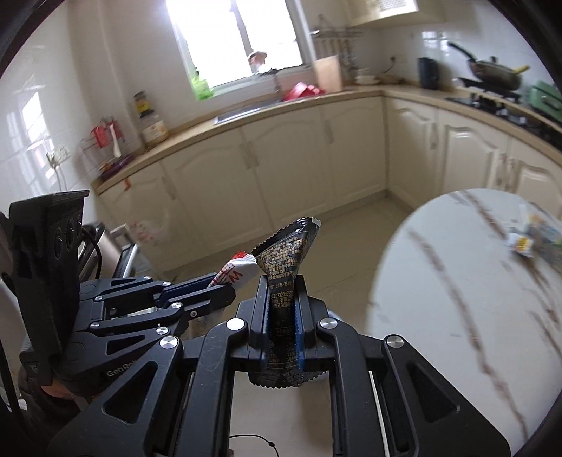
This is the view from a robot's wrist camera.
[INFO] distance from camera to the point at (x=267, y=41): 1190mm.
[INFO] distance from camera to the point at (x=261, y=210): 1238mm.
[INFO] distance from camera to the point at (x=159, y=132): 1159mm.
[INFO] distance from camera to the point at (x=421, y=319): 177mm.
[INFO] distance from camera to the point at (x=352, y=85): 1303mm.
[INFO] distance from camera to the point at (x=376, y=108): 1043mm.
